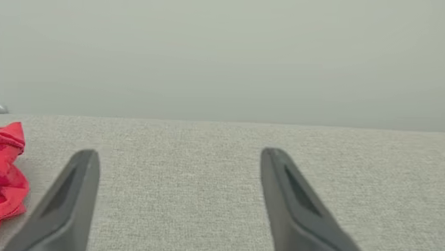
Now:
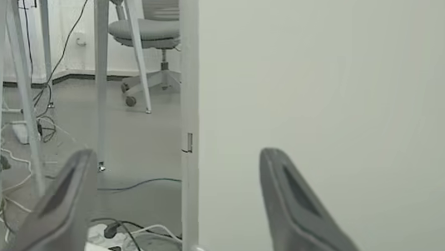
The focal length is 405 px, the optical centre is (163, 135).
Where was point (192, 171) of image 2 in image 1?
out of view
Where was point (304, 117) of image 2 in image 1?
out of view
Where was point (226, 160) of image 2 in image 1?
[3, 10]
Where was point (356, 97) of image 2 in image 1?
out of view
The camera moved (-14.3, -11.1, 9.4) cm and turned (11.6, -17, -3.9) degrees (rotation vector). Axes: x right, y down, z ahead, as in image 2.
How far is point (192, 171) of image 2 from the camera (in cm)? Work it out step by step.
Same point in image 1: out of view, so can't triangulate
Depth ≈ 67.0 cm
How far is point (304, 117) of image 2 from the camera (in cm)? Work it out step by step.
Same point in image 1: out of view, so can't triangulate
Depth ≈ 56.9 cm
